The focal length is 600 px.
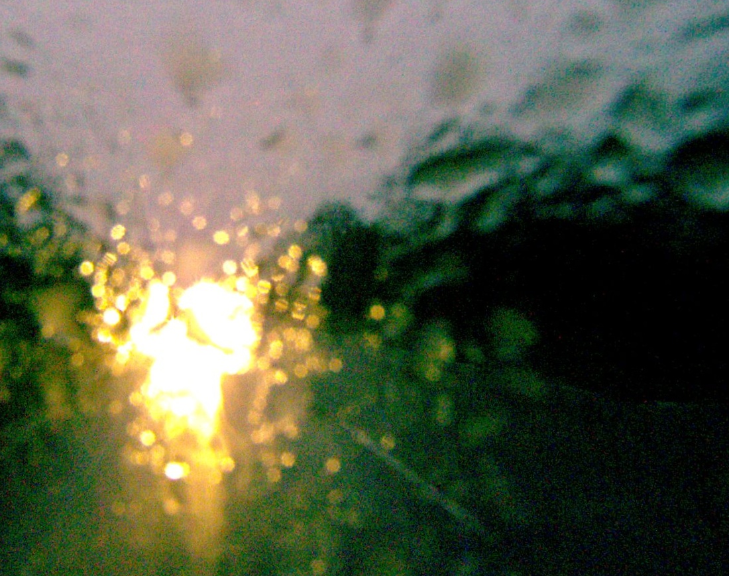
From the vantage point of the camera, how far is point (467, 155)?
29.0 meters

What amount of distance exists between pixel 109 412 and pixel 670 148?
15.0 m

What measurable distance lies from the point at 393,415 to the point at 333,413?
83 cm

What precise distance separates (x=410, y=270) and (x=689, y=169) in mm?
14255

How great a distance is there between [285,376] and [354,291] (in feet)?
89.8

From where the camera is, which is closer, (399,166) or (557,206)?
(557,206)

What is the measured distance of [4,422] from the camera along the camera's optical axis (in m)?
7.55

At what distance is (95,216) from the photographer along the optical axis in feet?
155

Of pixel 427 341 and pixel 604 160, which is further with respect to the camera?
pixel 427 341

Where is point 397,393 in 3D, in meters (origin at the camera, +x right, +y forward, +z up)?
(0.46, 10.60, -1.77)

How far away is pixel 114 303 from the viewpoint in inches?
1825

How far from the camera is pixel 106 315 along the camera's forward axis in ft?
149

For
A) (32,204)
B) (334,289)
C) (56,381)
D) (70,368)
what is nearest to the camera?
(56,381)

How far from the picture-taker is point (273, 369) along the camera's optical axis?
1387 centimetres

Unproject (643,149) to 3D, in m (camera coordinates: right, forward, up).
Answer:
(7.57, 20.63, 3.95)

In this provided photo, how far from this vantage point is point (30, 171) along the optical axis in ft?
102

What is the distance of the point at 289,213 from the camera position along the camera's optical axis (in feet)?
8.34

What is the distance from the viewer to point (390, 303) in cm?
3254

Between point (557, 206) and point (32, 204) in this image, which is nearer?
point (557, 206)

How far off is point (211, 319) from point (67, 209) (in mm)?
20378

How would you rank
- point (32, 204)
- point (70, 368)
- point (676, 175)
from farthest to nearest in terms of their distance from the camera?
point (32, 204) → point (676, 175) → point (70, 368)

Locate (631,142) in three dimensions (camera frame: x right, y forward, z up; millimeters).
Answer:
(7144, 20252, 4104)

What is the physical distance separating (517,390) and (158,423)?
19.8 feet
